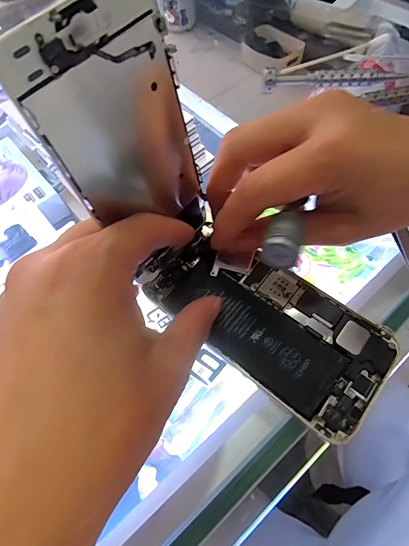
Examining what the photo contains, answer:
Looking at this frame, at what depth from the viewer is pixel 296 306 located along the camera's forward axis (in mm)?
176

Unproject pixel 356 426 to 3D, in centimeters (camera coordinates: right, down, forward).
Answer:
(6.5, 6.5, 14.8)

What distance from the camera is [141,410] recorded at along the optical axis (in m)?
0.107

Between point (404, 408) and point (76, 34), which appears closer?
point (76, 34)

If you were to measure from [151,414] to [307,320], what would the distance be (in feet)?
0.310

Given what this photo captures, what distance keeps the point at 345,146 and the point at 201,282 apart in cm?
9.6

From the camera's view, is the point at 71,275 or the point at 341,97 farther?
the point at 341,97

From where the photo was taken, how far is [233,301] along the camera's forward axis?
18.0 cm

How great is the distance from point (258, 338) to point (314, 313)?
31mm

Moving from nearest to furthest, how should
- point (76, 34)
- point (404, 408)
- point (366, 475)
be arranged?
point (76, 34) < point (366, 475) < point (404, 408)

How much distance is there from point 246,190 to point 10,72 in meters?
0.092

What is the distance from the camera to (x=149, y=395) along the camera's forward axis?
0.365 feet

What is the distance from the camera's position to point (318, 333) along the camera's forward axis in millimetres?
169

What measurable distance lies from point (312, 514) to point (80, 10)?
0.668 metres

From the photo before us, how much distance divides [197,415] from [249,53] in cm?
184.1

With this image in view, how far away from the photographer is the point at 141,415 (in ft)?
0.349

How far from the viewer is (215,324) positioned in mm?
175

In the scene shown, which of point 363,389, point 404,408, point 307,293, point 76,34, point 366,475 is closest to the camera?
point 76,34

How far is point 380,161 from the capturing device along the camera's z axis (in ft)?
0.449

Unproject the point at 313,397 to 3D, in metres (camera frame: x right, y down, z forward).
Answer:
(0.049, 0.056, 0.156)

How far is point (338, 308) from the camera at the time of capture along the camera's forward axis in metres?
0.174

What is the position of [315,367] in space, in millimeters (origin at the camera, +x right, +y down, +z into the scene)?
(52, 44, 161)

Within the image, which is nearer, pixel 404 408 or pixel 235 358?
pixel 235 358
